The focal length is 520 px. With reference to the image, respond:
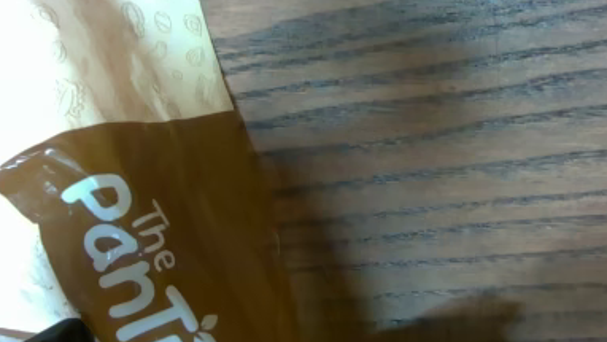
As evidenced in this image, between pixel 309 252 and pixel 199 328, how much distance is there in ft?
0.170

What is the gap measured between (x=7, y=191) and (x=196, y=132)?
3.9 centimetres

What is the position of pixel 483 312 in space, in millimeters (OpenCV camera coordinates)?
(50, 39, 138)

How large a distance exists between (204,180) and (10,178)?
0.113ft

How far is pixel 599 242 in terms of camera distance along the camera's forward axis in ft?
0.420

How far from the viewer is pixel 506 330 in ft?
0.453

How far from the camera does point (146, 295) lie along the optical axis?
0.315ft

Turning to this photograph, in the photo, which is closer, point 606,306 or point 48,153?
point 48,153

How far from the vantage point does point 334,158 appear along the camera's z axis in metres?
0.137

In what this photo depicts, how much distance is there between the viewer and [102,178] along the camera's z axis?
0.097m

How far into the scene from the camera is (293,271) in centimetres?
14.7

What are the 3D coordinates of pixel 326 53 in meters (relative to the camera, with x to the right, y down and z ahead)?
(0.006, -0.030, 0.132)

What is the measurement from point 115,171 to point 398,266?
0.078 m

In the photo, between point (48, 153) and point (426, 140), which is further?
point (426, 140)

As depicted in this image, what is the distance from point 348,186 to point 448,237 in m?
0.030

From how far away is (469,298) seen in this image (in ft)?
0.453

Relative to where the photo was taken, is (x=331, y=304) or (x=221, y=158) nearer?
(x=221, y=158)

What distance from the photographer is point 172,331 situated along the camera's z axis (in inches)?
3.78

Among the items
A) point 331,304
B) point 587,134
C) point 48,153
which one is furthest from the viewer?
point 331,304

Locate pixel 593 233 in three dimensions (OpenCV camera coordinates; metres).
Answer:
(0.077, 0.017, 0.128)

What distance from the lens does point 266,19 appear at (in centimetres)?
13.3

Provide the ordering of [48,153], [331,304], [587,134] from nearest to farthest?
[48,153], [587,134], [331,304]

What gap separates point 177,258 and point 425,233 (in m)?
0.067
